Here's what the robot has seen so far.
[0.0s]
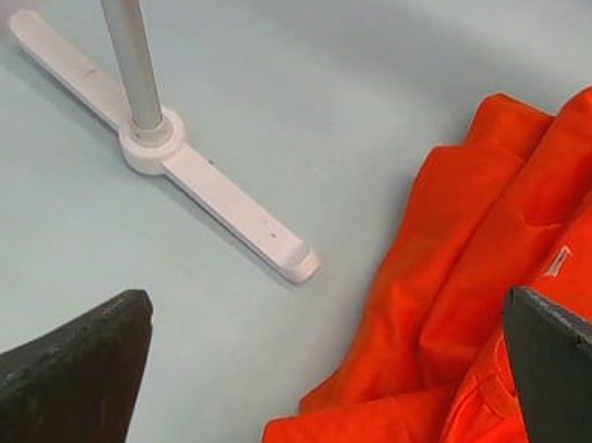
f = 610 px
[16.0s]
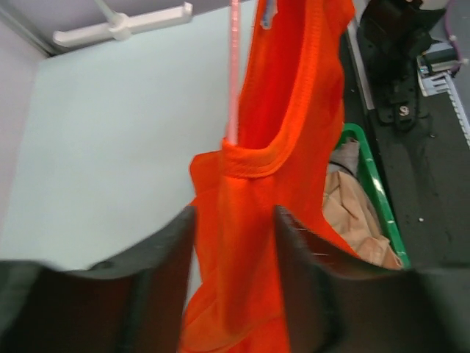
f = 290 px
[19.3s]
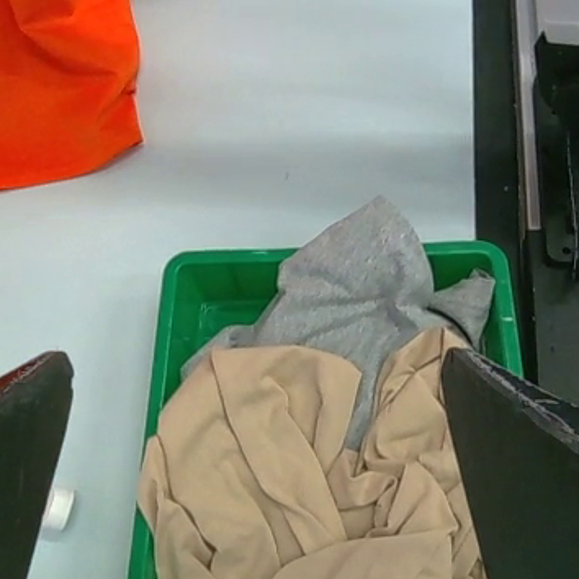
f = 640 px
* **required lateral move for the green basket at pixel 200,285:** left
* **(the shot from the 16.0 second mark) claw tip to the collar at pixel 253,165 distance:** 2.8 cm
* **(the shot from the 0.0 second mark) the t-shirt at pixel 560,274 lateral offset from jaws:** right: 15.2 cm
